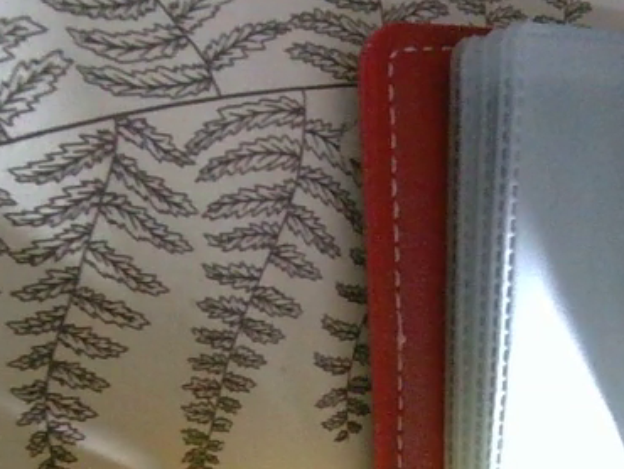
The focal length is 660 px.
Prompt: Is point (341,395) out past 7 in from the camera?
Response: no

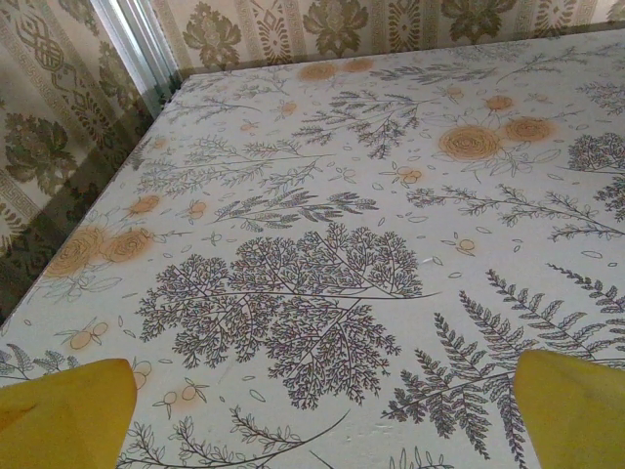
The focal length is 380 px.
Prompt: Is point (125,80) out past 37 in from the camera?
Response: no

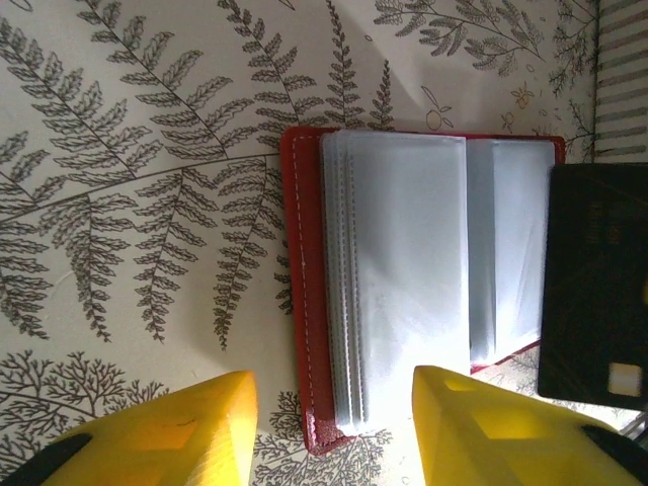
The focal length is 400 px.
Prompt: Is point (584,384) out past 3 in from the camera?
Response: yes

